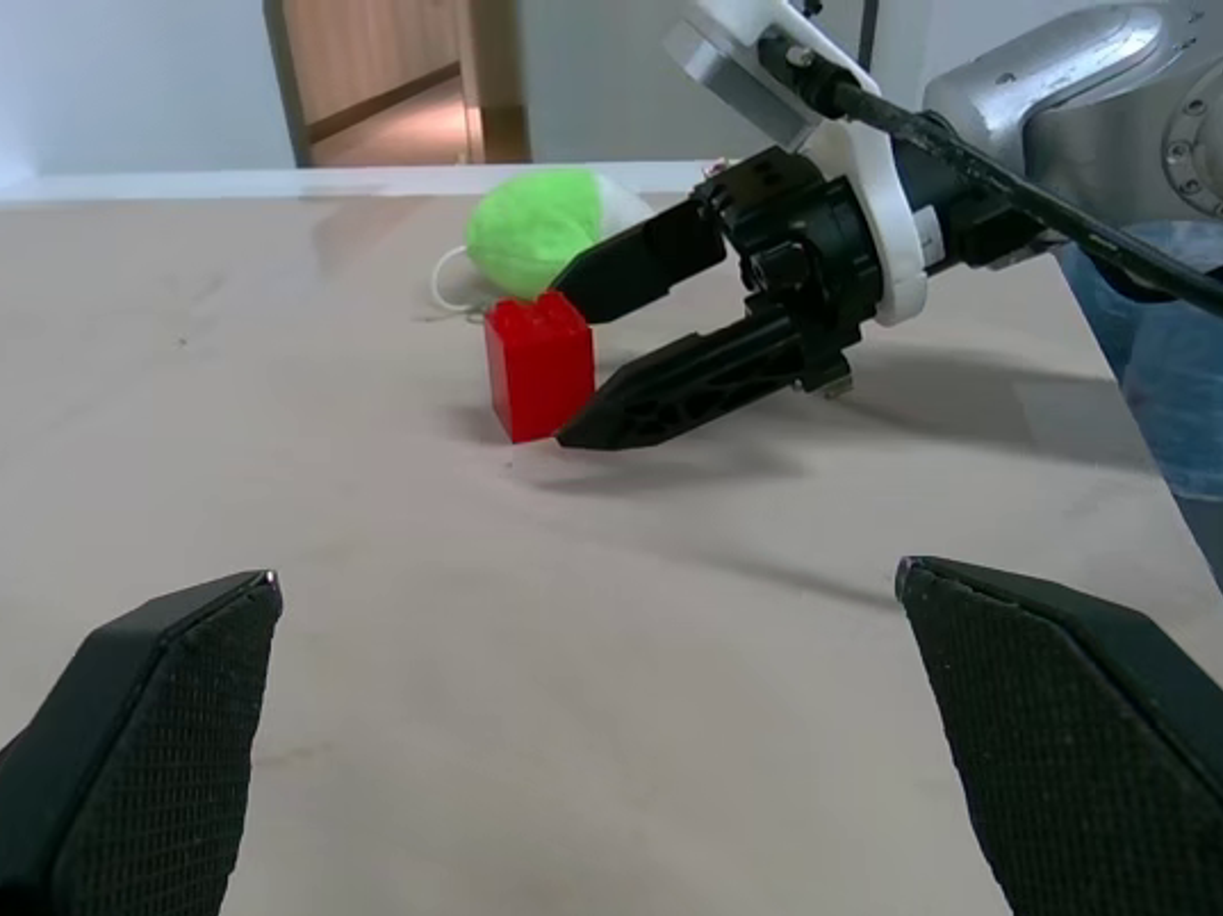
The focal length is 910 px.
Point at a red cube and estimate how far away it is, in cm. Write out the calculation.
Position in the image: (540, 342)
Endpoints: (535, 303), (550, 437)
Apparent size = sqrt((550 - 535)^2 + (437 - 303)^2) = 135 px
Real size: about 4.4 cm
Distance from the camera = focal length * real size / apparent size = 910 * 4.4 / 135 = 29.7 cm
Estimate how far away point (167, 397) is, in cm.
36.2
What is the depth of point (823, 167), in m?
0.255
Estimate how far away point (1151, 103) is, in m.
0.232
